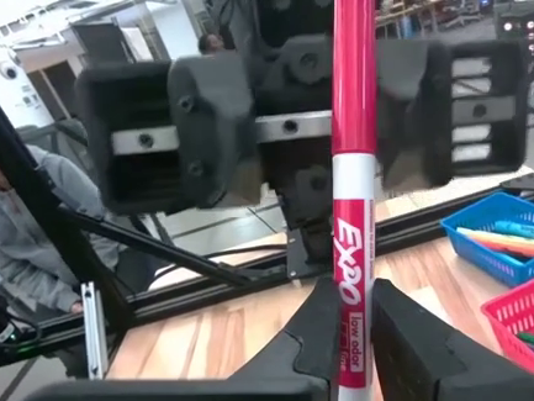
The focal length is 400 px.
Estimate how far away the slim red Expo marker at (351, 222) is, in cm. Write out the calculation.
Real size ~ 1.0 cm
Endpoints: (333, 222), (374, 222)
Size in the image = 374 - 333 = 41 px
Distance from the camera = focal length * real size / size in the image = 400 * 1.0 / 41 = 9.8 cm
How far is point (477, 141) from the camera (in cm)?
17.8
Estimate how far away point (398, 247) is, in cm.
64.7
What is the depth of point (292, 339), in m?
0.071
